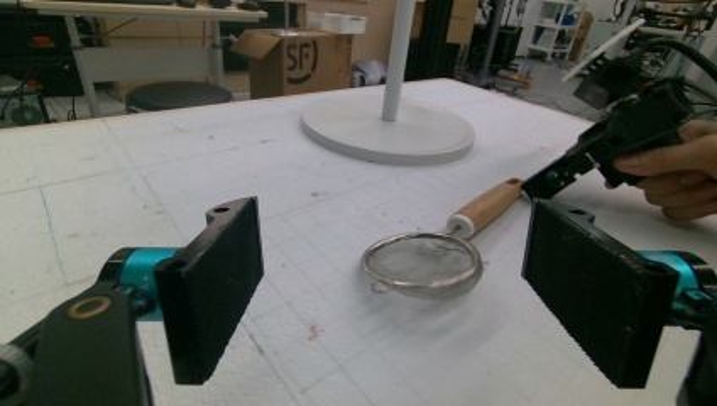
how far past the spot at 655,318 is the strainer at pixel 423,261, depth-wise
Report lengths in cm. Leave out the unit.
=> 17.3
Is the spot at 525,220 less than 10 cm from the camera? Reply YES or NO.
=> NO
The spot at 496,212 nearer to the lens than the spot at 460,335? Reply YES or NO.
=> NO
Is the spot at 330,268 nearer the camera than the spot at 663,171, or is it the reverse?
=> spot at 330,268
